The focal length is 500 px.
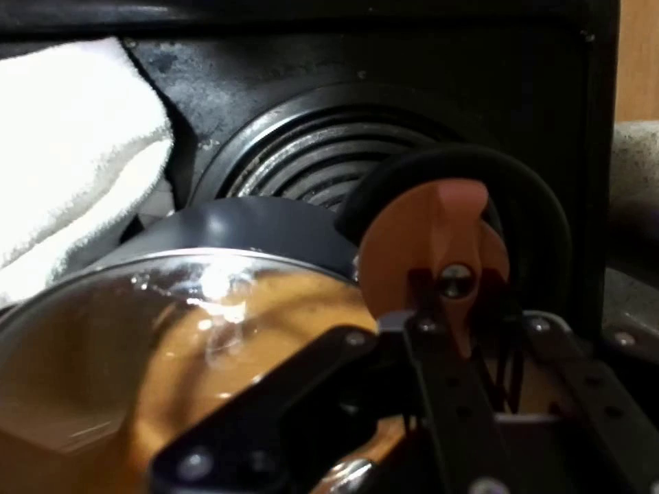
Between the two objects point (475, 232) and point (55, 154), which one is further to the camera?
point (55, 154)

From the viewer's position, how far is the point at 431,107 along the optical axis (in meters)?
0.305

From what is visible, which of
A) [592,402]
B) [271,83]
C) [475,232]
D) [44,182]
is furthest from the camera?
[271,83]

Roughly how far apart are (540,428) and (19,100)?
0.940 feet

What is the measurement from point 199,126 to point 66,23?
87 millimetres

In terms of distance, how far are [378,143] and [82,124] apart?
161 mm

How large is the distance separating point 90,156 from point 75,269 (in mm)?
59

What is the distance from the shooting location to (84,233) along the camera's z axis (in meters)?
0.269

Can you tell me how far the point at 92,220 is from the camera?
0.271 m

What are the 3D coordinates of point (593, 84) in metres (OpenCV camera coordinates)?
(0.168, -0.104, 0.312)

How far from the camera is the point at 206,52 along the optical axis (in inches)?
11.67

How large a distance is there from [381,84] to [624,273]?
23.3 centimetres

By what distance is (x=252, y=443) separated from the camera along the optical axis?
0.291 ft

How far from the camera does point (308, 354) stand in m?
0.115

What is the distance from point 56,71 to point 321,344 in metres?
0.243

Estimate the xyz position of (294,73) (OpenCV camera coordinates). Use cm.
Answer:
(-2.1, -10.3, 30.2)

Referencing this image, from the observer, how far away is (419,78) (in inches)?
12.00

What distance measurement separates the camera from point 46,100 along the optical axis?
0.270m

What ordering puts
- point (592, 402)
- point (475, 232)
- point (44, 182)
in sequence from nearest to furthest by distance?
point (592, 402) < point (475, 232) < point (44, 182)

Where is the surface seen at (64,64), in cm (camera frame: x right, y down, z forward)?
(-14.1, -9.8, 28.0)

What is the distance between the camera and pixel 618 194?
379 mm

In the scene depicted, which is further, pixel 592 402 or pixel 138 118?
pixel 138 118

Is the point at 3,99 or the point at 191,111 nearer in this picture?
the point at 3,99
